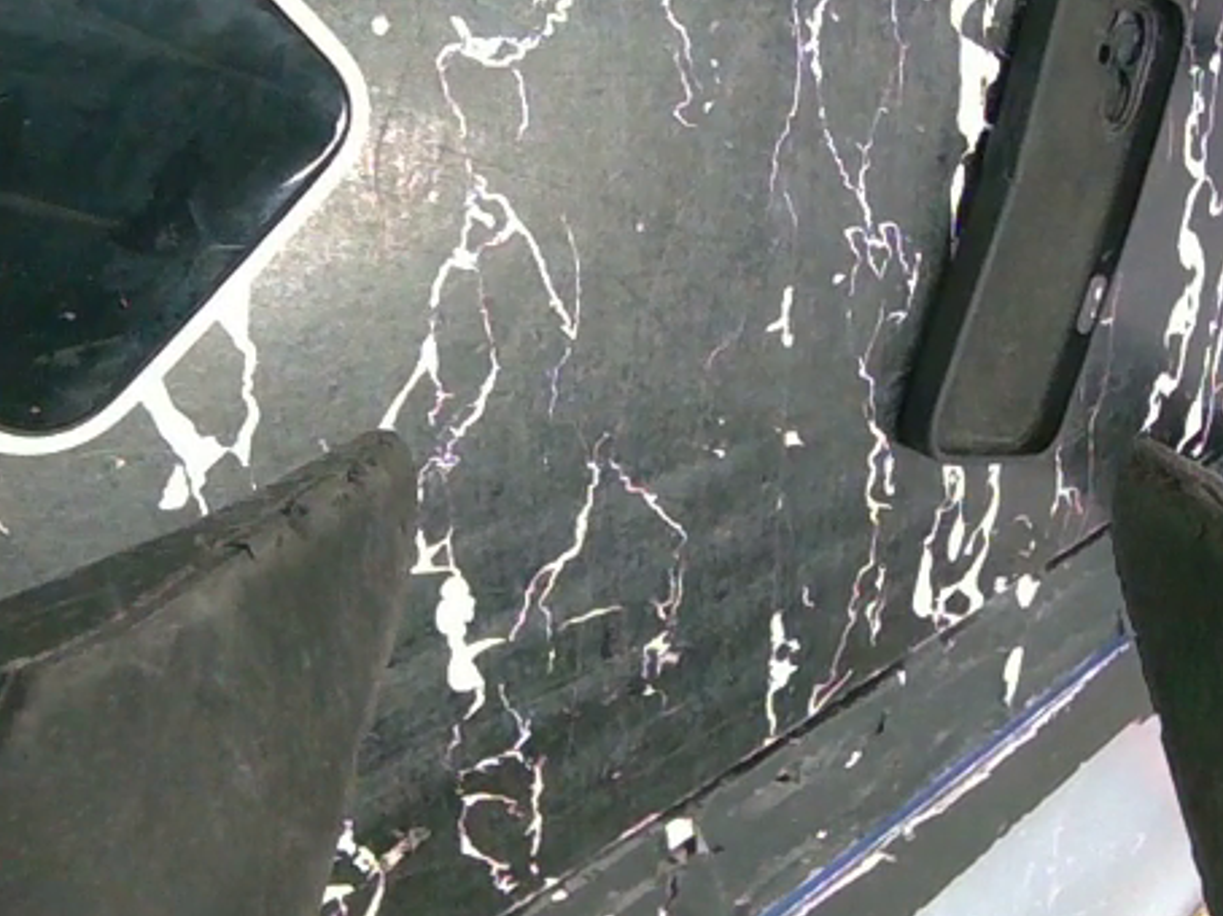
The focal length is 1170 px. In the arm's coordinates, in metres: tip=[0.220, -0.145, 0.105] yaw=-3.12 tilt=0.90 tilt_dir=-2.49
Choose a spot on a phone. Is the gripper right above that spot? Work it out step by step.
Phone: at (12, 95)
Spot straight below the gripper: (402, 271)
Gap right in the image ≈ -0.055 m
Gap up in the image ≈ 0.042 m
Image right, in the arm's axes = (cos(yaw), sin(yaw)) = (cos(-3.12), sin(-3.12)) = (-1.000, -0.022)
Image up, in the arm's axes = (-sin(yaw), cos(yaw)) = (0.022, -1.000)
Move = gap right · image right + gap up · image up = -0.055 · (-1.000, -0.022) + 0.042 · (0.022, -1.000) = (0.056, -0.041) m
Goal = tip + move = (0.220, -0.145) + (0.056, -0.041) = (0.276, -0.186) m
Distance to move = √(0.056² + (-0.041)²) = 0.069 m
Lined up (within 0.02 m)? 0.069 ≥ 0.02, so no
